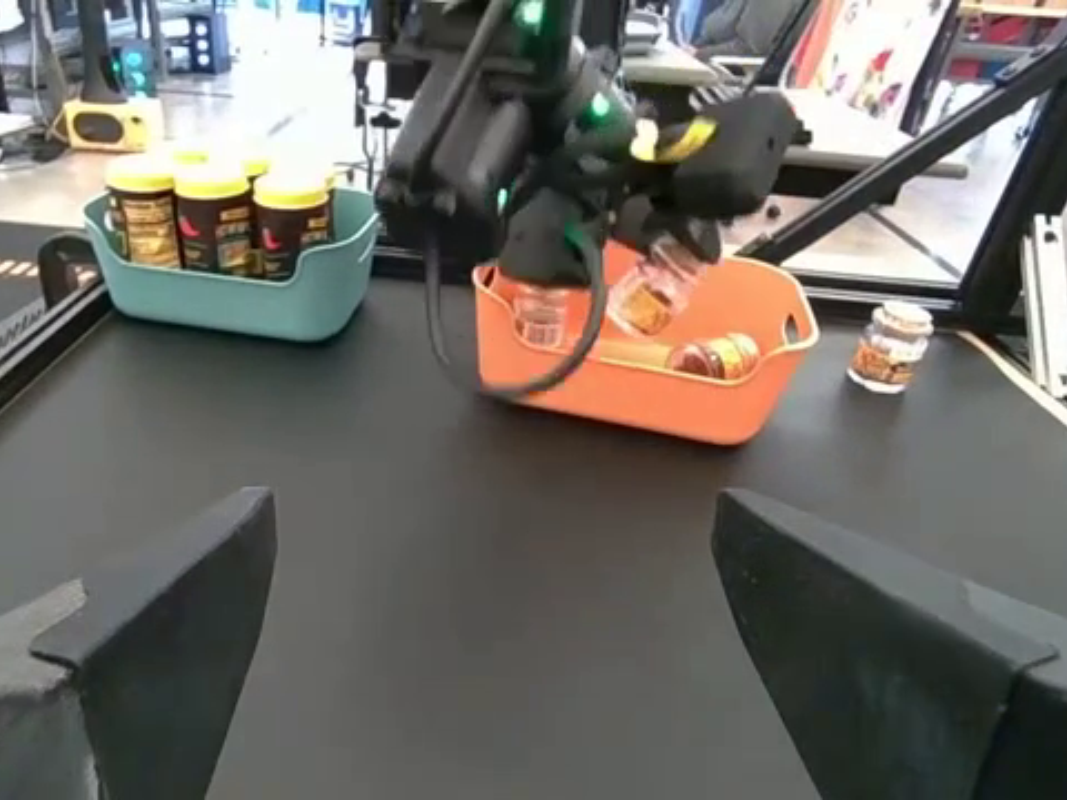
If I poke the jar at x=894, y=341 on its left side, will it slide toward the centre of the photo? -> no
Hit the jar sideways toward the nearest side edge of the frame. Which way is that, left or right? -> right
